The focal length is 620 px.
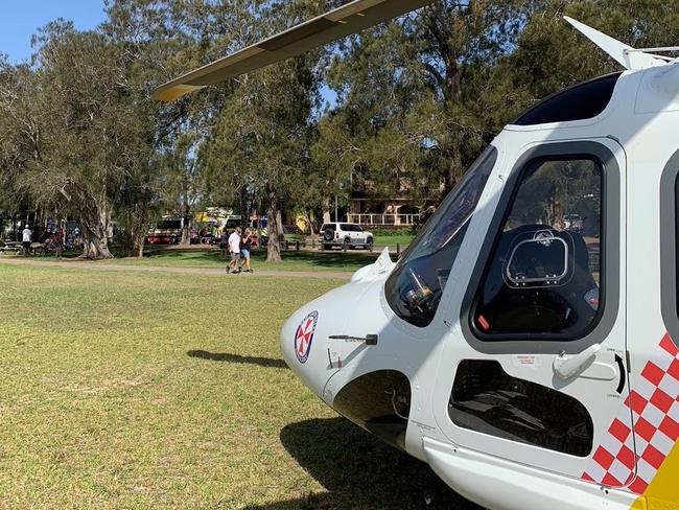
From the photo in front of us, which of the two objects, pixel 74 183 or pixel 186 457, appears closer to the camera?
pixel 186 457

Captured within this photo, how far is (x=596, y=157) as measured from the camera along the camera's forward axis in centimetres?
264

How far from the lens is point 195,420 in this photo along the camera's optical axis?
5.63 metres

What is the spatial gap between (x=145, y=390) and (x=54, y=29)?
2929cm

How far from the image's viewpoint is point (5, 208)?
42.6m

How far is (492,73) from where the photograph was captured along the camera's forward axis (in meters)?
22.5

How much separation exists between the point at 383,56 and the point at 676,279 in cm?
2212

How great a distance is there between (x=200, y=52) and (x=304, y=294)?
708 inches

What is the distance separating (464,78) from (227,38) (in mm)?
10925

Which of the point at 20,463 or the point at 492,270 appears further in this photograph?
the point at 20,463

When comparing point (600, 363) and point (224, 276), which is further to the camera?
point (224, 276)

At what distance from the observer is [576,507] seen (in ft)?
8.03

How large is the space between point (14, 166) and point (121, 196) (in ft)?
17.1

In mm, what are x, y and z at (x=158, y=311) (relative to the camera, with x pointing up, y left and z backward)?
(-1152, 3667, -12469)

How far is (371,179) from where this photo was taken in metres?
23.5

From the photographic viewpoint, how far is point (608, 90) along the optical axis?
2.74 m

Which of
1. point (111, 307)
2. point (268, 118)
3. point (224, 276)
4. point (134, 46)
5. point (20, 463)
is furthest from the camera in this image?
point (134, 46)

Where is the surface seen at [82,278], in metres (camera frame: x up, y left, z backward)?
(-0.78, 8.53, -20.42)

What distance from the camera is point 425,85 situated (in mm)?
23781

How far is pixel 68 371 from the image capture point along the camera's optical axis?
739 centimetres

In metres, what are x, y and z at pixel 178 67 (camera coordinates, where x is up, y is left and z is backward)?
(8.92, 7.68, -29.31)

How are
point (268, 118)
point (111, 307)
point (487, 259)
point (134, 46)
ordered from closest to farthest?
point (487, 259) → point (111, 307) → point (268, 118) → point (134, 46)

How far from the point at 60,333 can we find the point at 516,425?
29.1 ft
